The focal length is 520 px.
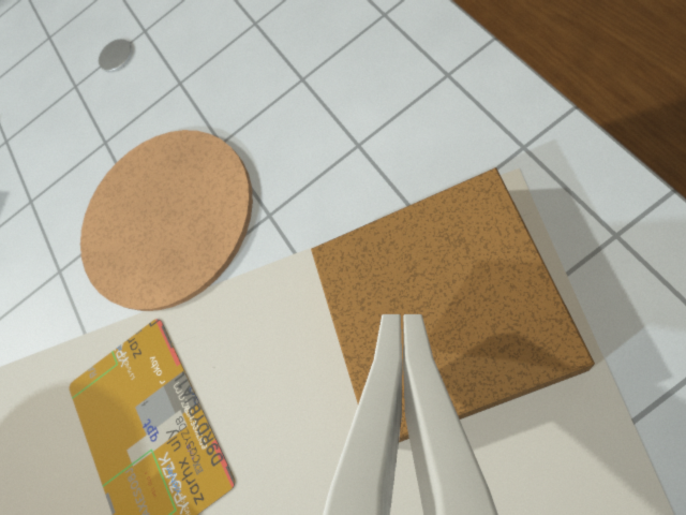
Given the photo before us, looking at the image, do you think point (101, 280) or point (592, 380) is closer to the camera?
point (592, 380)

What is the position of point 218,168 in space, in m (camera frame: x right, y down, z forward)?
(-0.061, -0.044, 0.261)

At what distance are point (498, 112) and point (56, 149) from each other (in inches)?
9.78

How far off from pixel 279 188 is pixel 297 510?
0.140m

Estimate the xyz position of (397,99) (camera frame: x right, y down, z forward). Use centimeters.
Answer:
(2.6, -7.5, 24.5)

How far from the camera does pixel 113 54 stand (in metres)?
0.320

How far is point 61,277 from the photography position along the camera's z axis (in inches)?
10.97

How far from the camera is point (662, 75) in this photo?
1.072 metres

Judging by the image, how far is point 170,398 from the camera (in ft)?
0.764

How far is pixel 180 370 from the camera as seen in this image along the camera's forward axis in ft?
0.773

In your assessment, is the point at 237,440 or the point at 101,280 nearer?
the point at 237,440

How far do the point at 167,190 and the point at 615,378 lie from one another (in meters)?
0.219

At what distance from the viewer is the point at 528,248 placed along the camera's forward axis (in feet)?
0.587

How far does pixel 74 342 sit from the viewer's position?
0.858ft

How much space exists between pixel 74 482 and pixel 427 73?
9.56 inches

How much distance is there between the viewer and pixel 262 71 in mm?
279
